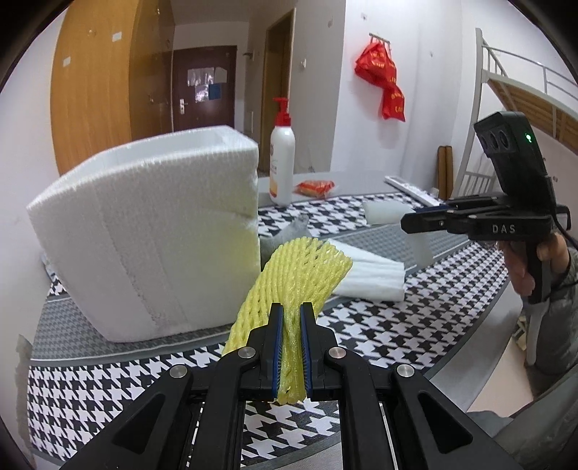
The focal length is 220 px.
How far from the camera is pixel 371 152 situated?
4.934 ft

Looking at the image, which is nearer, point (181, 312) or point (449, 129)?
point (181, 312)

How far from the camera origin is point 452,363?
0.169 meters

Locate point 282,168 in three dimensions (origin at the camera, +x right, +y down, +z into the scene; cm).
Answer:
(-1.5, -14.4, 36.7)

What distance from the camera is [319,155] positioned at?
1550mm

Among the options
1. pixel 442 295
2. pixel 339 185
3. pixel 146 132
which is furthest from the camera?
pixel 146 132

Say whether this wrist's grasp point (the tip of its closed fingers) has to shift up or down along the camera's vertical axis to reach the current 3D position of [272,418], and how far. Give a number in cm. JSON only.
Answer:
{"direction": "down", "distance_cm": 9.6}

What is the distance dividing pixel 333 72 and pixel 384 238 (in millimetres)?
1389

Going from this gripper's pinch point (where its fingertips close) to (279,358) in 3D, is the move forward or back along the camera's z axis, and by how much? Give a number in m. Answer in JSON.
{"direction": "back", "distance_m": 0.047}

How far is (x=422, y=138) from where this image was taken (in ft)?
5.226

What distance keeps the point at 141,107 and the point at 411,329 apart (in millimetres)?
1801

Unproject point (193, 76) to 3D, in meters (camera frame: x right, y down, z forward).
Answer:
(-1.529, -2.749, 2.434)

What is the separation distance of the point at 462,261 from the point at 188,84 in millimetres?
3920

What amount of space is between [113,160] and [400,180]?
0.666m

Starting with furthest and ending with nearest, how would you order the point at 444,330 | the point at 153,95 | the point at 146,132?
the point at 153,95 > the point at 146,132 > the point at 444,330

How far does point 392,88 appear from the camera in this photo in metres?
1.115

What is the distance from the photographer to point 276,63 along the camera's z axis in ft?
6.386

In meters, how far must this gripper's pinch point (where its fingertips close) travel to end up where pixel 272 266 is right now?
0.036

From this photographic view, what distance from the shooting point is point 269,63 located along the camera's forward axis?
1.936 meters

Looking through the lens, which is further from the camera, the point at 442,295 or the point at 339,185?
the point at 339,185

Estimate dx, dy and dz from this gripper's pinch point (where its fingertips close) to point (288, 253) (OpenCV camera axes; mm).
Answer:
(-1, -34, 28)

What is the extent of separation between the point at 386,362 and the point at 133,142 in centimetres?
37.1

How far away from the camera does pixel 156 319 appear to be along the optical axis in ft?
0.536

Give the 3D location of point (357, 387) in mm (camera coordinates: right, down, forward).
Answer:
(22, 44, 60)

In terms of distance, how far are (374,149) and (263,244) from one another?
1627 mm

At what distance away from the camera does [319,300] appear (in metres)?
0.136

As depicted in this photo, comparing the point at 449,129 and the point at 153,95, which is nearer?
the point at 153,95
